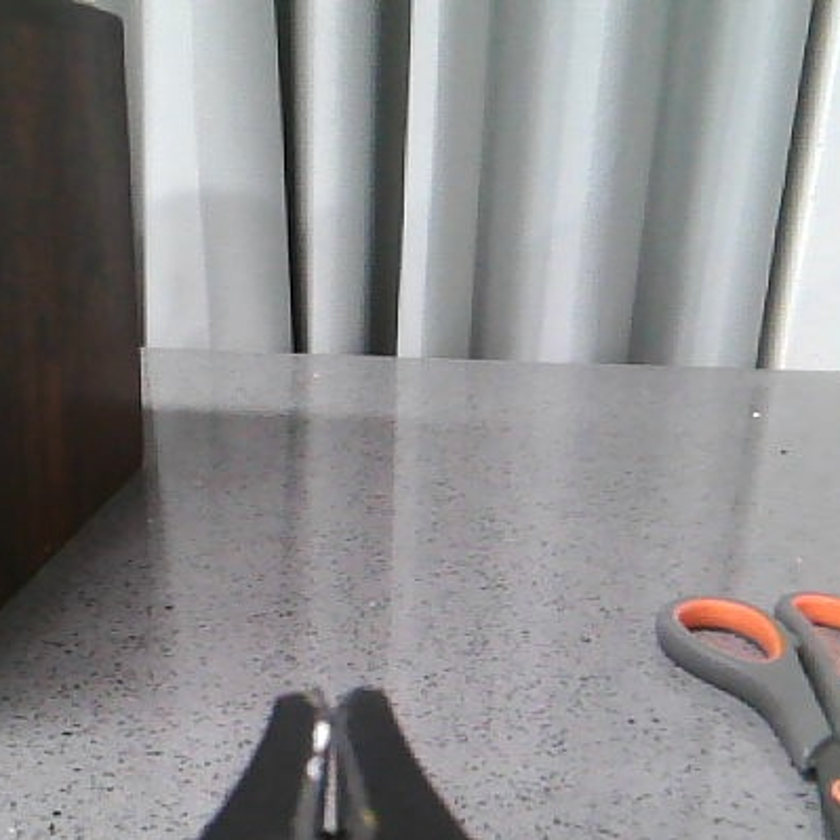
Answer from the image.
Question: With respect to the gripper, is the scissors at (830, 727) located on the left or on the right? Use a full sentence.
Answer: The side of the gripper that the scissors at (830, 727) is on is the right.

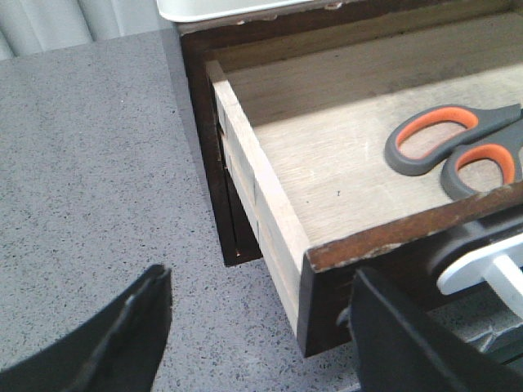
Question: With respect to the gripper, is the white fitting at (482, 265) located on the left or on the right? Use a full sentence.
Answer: The side of the gripper that the white fitting at (482, 265) is on is the right.

